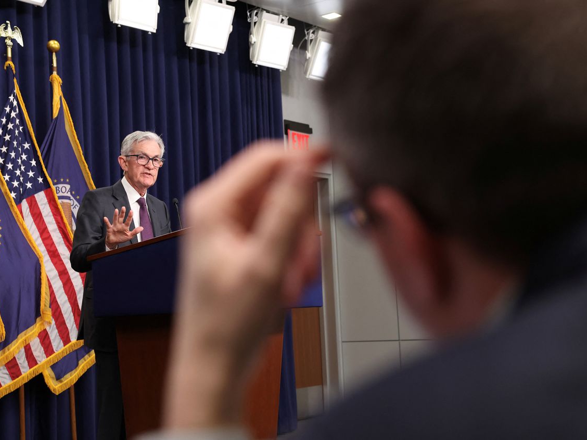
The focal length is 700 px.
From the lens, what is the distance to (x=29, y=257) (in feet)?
15.4

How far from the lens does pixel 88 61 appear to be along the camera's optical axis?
550 cm

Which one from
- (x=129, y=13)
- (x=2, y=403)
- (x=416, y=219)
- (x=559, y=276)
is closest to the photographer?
(x=559, y=276)

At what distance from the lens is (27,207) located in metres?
4.78

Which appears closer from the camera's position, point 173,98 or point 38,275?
point 38,275

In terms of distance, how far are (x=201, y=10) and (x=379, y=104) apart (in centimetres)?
590

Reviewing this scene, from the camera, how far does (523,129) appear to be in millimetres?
385

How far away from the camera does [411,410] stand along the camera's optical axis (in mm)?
317

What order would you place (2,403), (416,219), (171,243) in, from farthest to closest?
1. (2,403)
2. (171,243)
3. (416,219)

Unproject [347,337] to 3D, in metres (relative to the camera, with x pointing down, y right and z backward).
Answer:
(1.31, 0.60, -7.75)

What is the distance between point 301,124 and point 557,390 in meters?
7.23

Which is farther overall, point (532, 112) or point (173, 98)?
point (173, 98)

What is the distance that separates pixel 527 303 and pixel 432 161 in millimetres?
100

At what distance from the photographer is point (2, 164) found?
187 inches

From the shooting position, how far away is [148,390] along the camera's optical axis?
265 centimetres

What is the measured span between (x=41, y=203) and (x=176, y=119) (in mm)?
1677

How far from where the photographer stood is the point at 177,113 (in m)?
6.14

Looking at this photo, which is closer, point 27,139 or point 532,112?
point 532,112

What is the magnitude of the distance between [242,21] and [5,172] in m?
3.07

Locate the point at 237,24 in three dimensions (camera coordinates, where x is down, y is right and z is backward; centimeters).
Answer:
(-192, -55, -683)

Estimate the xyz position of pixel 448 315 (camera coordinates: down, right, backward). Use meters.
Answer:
(0.06, 0.10, -0.44)

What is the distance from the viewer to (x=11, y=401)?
4698mm

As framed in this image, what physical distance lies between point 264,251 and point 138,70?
18.8ft
